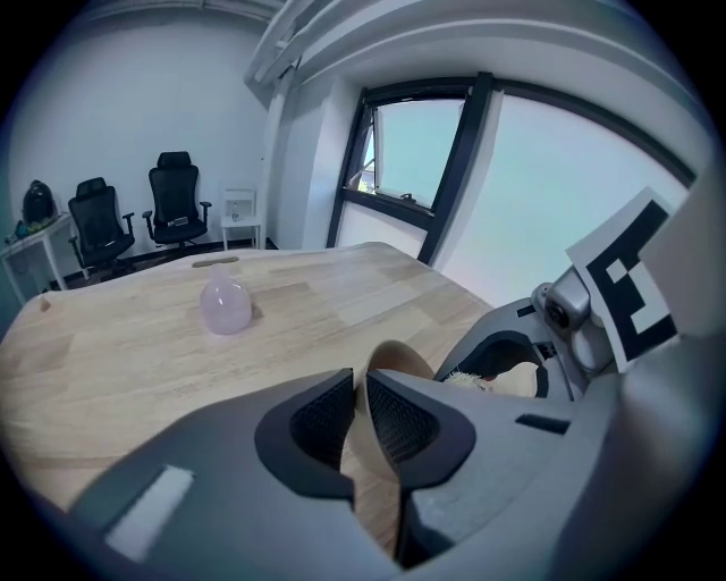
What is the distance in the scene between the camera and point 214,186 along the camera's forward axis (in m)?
1.39

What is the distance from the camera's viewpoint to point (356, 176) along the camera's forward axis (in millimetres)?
1342

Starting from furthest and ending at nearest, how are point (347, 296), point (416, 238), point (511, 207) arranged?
point (416, 238) > point (511, 207) > point (347, 296)

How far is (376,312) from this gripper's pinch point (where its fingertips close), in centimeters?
23.6

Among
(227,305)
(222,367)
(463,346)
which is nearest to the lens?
(463,346)

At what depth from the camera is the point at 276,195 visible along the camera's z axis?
1746 millimetres

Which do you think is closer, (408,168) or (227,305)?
(227,305)

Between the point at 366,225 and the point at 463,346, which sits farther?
the point at 366,225

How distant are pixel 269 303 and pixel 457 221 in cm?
96.5

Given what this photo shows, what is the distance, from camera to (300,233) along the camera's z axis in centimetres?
145.3

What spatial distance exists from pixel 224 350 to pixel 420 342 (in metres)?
0.32

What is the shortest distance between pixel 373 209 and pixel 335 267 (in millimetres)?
878

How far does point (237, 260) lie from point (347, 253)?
339 mm

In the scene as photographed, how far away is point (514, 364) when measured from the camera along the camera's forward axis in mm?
120

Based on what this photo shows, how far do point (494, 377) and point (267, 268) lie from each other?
17.94 inches

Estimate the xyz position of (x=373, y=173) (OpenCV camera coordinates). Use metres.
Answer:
(0.107, -1.038, 1.388)

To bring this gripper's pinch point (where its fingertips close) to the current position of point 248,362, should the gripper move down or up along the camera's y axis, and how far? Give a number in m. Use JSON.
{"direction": "down", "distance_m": 0.044}

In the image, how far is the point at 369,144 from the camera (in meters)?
1.23

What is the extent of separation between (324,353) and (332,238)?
4.826 feet

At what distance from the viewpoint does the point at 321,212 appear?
139.5 cm

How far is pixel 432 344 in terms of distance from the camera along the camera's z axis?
0.996ft

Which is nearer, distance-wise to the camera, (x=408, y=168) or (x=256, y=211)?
(x=408, y=168)

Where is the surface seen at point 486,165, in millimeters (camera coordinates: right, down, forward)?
(631, -622, 649)

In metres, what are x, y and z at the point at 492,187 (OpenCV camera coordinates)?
(0.655, -0.498, 0.664)

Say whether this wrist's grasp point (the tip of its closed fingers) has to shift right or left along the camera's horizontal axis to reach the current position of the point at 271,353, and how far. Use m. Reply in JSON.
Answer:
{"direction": "left", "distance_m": 0.131}

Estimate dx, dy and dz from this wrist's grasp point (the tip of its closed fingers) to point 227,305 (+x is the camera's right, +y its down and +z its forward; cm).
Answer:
(-19.7, -2.7, 9.5)

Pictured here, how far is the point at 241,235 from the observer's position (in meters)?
1.86
